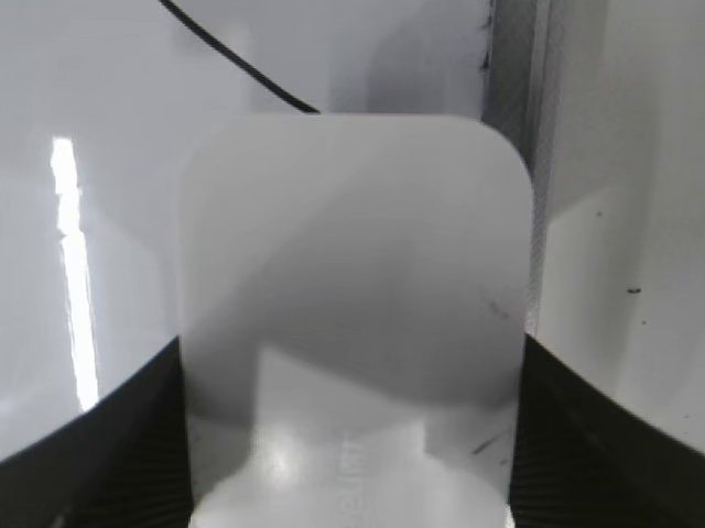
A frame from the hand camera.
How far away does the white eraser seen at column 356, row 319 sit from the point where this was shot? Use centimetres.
Its depth is about 9 cm.
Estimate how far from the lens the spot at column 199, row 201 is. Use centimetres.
Roughly 9 cm.
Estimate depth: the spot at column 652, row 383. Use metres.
0.16 m, roughly.
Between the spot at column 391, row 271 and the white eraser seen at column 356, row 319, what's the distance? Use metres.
Somewhere around 0.01 m.
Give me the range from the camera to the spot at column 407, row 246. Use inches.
4 in from the camera.
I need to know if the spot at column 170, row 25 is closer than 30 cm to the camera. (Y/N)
Y
